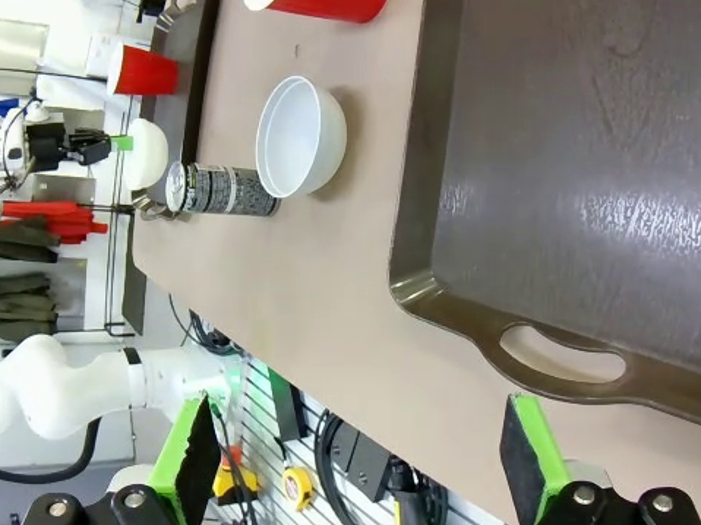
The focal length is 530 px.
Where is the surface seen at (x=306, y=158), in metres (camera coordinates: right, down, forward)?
(-0.045, -0.106, 0.533)

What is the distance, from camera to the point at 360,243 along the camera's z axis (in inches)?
18.46

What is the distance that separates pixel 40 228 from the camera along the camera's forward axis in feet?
11.079

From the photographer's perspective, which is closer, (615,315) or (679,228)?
(679,228)

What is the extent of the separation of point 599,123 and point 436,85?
0.132 metres

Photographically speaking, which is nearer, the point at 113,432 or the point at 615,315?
the point at 615,315

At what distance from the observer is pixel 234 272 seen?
669mm

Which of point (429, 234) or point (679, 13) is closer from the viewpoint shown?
point (679, 13)

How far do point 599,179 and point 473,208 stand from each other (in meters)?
0.098

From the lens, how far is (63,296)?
12.174ft

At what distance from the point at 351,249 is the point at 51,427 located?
0.643 metres

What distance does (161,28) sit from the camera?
3.111ft

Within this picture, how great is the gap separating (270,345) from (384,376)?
0.638ft

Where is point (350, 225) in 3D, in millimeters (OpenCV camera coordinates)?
(0, -33, 480)

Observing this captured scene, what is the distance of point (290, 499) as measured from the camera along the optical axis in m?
0.787

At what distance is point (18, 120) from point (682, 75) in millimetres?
806

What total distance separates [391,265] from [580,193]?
0.149 meters

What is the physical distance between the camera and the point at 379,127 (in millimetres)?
450

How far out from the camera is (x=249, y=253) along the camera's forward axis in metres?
0.636

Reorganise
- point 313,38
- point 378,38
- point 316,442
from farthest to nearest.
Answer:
point 316,442 > point 313,38 > point 378,38

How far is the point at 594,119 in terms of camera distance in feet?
0.938

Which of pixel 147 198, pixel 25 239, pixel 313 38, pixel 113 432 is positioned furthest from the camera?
pixel 113 432

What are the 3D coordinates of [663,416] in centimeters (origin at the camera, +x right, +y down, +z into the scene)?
(17.4, 8.6, 25.2)
